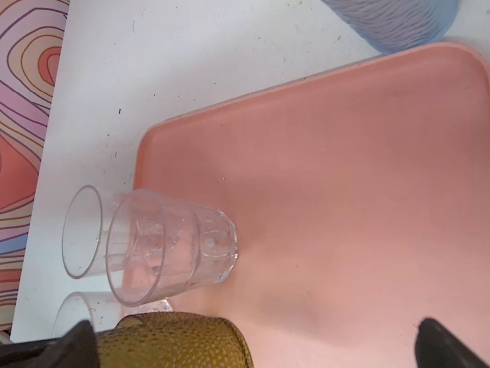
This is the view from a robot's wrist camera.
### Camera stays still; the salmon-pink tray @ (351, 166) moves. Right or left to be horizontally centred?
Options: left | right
left

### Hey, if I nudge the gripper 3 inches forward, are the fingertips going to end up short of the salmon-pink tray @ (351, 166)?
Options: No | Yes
Yes

